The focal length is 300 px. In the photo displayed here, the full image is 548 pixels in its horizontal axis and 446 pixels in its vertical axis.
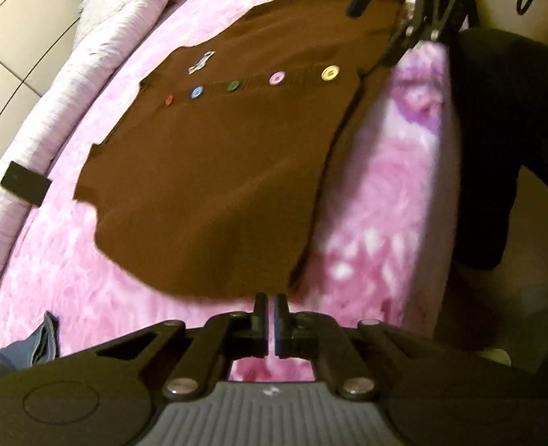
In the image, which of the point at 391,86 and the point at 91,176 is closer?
the point at 391,86

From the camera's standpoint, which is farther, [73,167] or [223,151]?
[73,167]

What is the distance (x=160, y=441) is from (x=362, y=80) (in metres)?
0.291

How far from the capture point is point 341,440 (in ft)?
0.146

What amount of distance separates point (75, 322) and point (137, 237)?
0.159m

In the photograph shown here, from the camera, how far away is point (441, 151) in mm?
214

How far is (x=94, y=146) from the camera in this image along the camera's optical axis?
48.9cm

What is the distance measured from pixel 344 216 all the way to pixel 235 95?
0.668 ft

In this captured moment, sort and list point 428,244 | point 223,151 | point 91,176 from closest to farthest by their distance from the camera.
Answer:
point 428,244, point 223,151, point 91,176

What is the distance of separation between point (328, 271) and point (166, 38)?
2.499 feet

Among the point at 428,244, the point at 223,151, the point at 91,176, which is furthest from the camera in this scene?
the point at 91,176

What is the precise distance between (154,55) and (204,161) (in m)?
0.533

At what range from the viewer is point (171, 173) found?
1.024 ft

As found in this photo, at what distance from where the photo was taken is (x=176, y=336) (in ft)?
0.275

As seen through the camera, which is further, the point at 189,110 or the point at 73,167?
the point at 73,167

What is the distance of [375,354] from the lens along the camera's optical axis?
0.076 metres

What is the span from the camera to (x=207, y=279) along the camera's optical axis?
0.227 metres

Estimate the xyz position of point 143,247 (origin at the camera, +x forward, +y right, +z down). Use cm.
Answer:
(27.6, -12.9, 2.3)

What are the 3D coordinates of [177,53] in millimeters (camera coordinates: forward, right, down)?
(529, -198, -352)

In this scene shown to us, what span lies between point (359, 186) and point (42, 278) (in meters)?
0.521

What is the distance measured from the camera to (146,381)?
0.063 metres

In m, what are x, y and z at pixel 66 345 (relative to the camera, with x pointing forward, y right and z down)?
(0.295, -0.269, 0.155)

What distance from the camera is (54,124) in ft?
2.063
